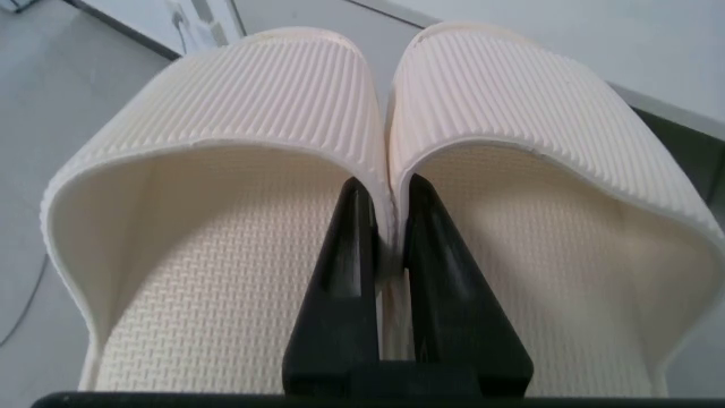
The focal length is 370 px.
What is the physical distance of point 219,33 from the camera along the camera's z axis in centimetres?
81.1

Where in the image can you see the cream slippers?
(261, 159)

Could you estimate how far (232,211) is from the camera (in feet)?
0.707

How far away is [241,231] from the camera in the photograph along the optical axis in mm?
207
